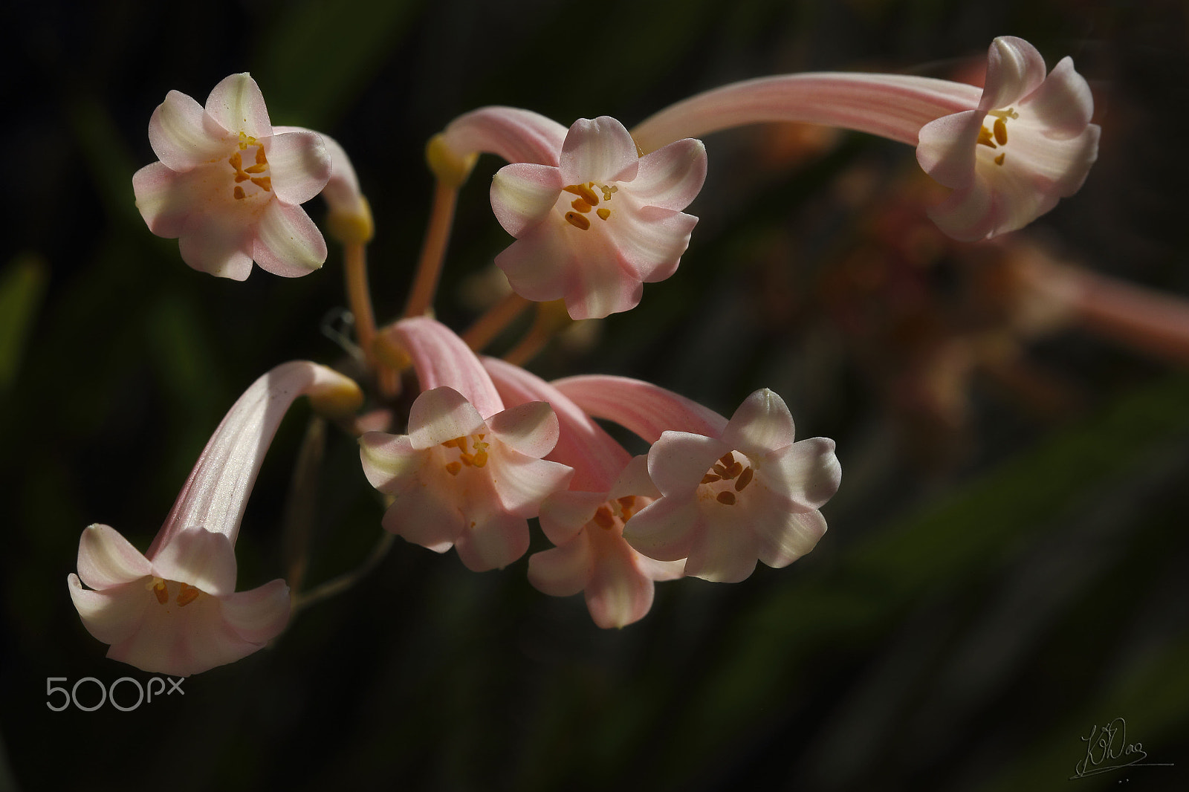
Width-wise, the white and pink flower at (x=199, y=546) comes in at 2 cm.
Tip to tip, the curved flower tube at (x=932, y=128) measures about 5 cm.
The white and pink flower at (x=199, y=546) appears at a camera distance of 11 cm.
